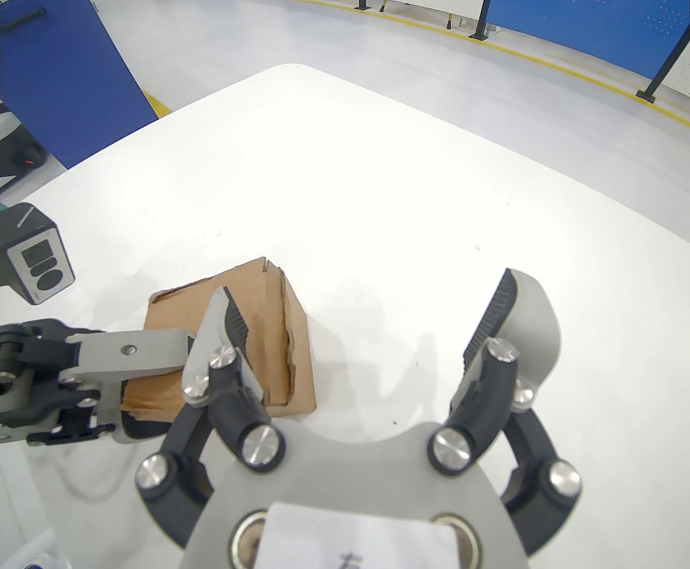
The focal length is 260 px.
Question: Checking: how far is the carton near (270, 333) from my camera right now? Reply in plain English.
Answer: Estimated at 14.3 centimetres.

Question: Give an estimate of the distance between the spot at (138, 526) and the carton near (270, 333). Reply in plain English.
Answer: It comes to 17.7 centimetres.

Question: Which one is closer up, the spot at (138, 526) or the spot at (317, 22)? Reply in plain English.
Answer: The spot at (138, 526) is nearer the lens.

Question: Can you estimate how far the spot at (461, 257) is from the spot at (317, 22)? Reply in plain English.
Answer: approx 359.8 centimetres

